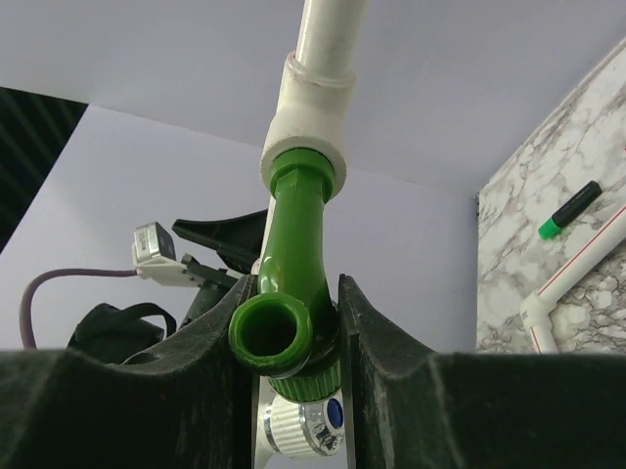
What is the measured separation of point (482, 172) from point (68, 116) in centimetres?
282.7

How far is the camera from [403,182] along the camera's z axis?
91.6cm

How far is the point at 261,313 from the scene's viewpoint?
97 millimetres

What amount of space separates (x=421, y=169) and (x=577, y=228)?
0.398 m

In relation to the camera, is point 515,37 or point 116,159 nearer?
point 515,37

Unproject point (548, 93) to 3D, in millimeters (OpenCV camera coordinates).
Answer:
(389, -242, 636)

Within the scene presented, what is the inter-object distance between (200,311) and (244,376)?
24.8cm

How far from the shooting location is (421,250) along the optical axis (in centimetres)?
84.3

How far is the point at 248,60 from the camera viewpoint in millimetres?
689

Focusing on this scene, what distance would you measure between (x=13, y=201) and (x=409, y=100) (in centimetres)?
289.8

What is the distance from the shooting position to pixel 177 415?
0.197ft

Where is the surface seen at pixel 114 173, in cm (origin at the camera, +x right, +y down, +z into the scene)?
(-42.9, -13.6, 81.3)

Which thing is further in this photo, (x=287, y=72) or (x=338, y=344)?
(x=287, y=72)

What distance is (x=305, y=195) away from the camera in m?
0.142

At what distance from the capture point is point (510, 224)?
0.699 metres

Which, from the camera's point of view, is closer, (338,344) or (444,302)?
(338,344)

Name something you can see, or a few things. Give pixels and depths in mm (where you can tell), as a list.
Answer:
- green water faucet (294, 283)
- white fitting (305, 121): 159 mm

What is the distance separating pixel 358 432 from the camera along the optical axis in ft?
0.300
